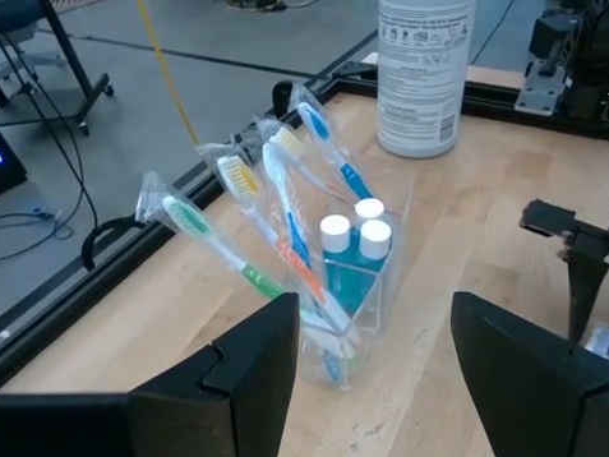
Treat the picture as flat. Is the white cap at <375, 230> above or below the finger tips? above
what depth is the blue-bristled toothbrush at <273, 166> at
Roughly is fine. 301mm
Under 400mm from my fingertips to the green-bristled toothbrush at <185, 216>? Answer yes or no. yes
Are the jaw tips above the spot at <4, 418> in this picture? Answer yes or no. yes
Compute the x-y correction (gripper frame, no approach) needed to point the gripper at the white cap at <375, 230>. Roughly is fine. right 18mm, then down 43mm
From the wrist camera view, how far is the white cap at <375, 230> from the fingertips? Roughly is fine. 187mm
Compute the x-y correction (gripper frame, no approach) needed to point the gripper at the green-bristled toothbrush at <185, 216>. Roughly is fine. left 103mm, then down 21mm
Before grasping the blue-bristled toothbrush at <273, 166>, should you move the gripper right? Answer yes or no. no
